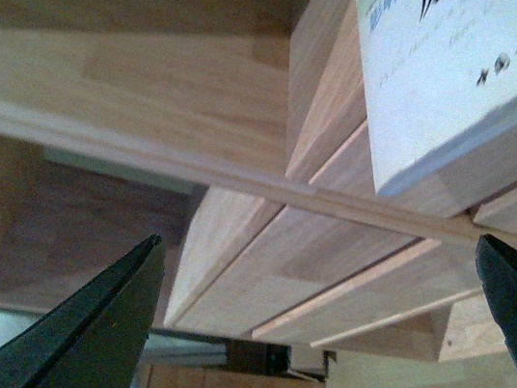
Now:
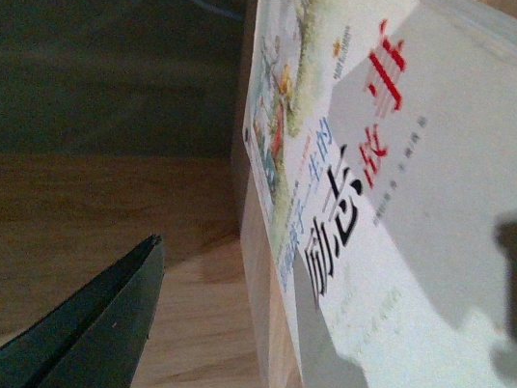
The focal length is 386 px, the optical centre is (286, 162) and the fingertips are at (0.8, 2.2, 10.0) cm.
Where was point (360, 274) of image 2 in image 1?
out of view
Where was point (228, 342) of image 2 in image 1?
[264, 108]
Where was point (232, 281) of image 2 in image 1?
[277, 67]
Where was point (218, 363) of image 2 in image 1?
[254, 119]
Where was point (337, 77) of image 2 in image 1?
out of view
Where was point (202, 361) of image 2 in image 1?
[241, 112]
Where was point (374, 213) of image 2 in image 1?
out of view
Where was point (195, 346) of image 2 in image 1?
[237, 100]
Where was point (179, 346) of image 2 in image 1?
[224, 95]
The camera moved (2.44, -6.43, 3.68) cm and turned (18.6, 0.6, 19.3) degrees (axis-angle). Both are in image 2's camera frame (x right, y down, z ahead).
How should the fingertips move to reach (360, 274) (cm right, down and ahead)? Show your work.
Match in image 1: out of view, so can't triangulate
Depth by eye ≈ 9.1 cm
Right of the camera = (x − centre x) × depth / focal length = (360 − 286) × 9.1 / 386 = 1.7 cm
Down from the camera = (y − centre y) × depth / focal length = (274 − 162) × 9.1 / 386 = 2.6 cm
From the fingertips = (right, down, depth) − fingertips = (1.7, 2.6, 9.1) − (0.8, 2.2, 10.0) = (0.9, 0.4, -0.9) cm
If I closed now, would that point be between the fingertips? yes
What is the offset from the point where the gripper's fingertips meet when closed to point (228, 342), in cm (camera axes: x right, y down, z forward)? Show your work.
Match in image 1: (264, 108)
Lens distortion: small
With the camera's turn undone = (264, 108) rotated by (-18.6, -0.6, -19.3) degrees = (264, 243)
Disparity in y = 243 − 342 = -99 px
Pixels from centre = 243 − 162 = 81 px
Depth = (focal length × move down − pixels from centre × move ahead) / disparity = (386 × (-6.43) − 81 × 3.68) / (-99) = (-2481.98 − 298.08) / (-99) = -2780.06 / (-99) = 28.1 cm
Right of the camera = (x − centre x) × depth / focal length = (228 − 286) × 28.1 / 386 = -4.2 cm
Down from the camera = (y − centre y) × depth / focal length = (342 − 162) × 28.1 / 386 = 13.1 cm
From the fingertips = (right, down, depth) − fingertips = (-4.2, 13.1, 28.1) − (0.8, 2.2, 10.0) = (-5.0, 10.9, 18.1) cm
If I closed now, would that point be between the fingertips? no
